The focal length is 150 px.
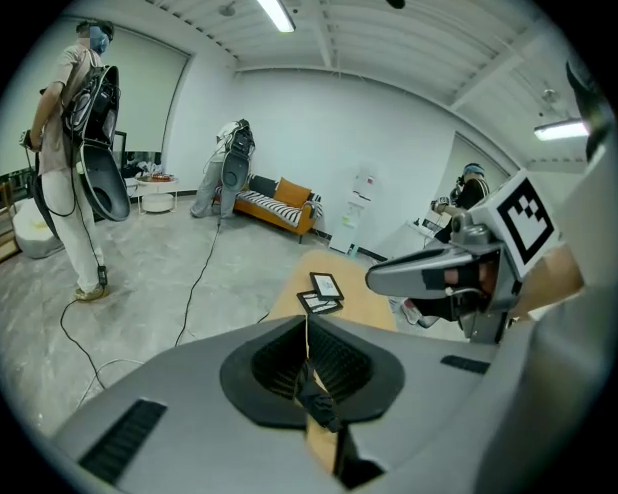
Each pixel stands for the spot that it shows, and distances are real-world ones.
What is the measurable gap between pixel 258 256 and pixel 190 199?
6.606 ft

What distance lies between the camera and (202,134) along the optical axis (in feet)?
6.556

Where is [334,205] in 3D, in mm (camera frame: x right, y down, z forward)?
(412, -670, 2367)

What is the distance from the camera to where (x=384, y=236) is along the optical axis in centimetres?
231.6

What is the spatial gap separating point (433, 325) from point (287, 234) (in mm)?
2200

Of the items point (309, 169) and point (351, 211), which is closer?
point (351, 211)

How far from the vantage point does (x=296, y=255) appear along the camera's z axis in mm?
1756

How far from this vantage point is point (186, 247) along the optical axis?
119.3 centimetres

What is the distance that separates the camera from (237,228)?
186.2cm

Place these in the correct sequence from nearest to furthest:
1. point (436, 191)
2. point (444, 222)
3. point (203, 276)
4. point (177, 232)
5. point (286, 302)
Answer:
point (286, 302), point (203, 276), point (177, 232), point (436, 191), point (444, 222)

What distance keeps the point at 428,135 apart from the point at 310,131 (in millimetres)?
1846

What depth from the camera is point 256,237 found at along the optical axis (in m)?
1.822

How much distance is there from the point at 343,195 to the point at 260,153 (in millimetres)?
1627

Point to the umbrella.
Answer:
(317,398)

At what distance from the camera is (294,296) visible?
1.799 feet

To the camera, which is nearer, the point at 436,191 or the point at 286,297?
the point at 286,297

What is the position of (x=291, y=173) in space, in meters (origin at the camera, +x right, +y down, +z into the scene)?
(-0.287, -1.226, 2.352)

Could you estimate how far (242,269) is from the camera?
1.243m
